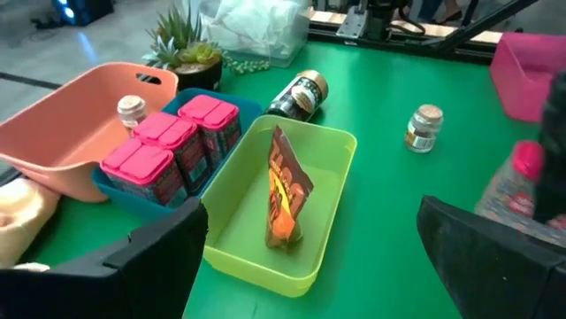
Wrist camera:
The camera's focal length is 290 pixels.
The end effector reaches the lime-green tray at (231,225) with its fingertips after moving 7.3 cm to the left, 12.4 cm down and 18.7 cm forward.
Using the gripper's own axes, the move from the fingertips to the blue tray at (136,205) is 16.9 cm to the left, 9.0 cm down and 17.2 cm forward.
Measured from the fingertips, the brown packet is 12.4 cm away.
